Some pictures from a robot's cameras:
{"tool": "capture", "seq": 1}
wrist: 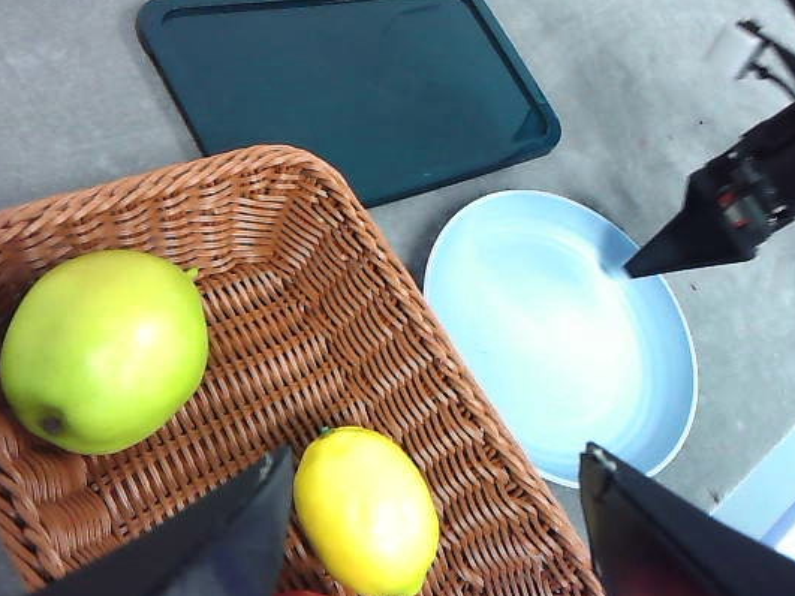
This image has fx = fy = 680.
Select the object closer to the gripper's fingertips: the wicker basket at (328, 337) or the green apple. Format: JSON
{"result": "green apple"}
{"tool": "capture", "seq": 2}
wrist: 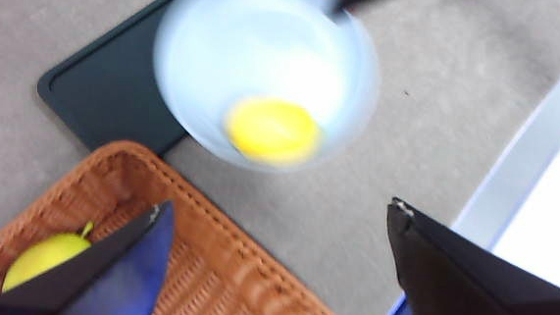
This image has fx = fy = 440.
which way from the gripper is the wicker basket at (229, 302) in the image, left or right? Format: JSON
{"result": "left"}
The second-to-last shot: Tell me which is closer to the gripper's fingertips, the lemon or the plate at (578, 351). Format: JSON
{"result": "lemon"}
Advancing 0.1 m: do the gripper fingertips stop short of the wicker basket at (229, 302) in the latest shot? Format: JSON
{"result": true}
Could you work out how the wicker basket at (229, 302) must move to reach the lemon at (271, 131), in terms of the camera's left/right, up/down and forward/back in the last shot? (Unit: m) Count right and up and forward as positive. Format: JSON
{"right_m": 0.041, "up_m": 0.162, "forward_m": -0.094}
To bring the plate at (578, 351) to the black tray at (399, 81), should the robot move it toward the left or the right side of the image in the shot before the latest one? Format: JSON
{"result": "left"}
